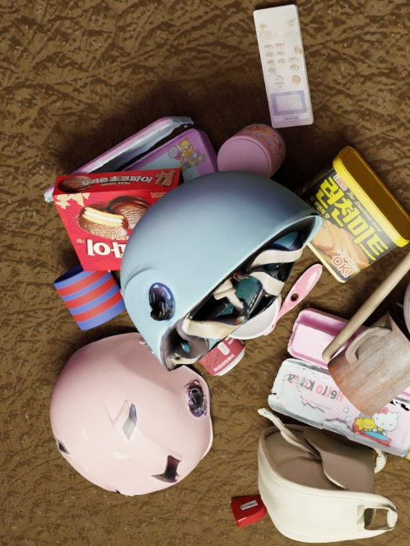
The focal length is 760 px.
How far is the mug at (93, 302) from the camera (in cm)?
105.4
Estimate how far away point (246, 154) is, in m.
0.875
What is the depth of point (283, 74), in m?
0.881
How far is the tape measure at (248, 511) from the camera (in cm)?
117.4
